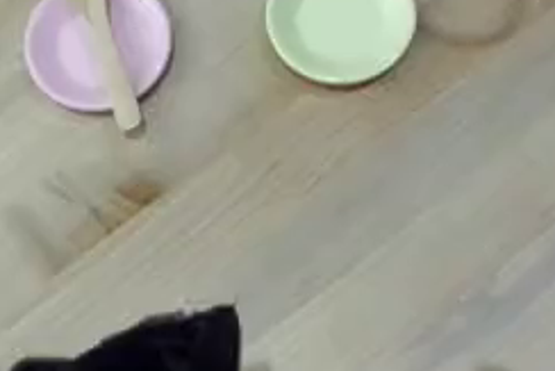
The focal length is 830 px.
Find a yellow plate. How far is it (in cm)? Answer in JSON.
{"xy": [342, 1], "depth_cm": 44.8}
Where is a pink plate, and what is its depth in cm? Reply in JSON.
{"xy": [58, 39], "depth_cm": 45.1}
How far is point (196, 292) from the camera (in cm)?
42.3
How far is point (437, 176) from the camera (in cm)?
42.9
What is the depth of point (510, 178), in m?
0.43
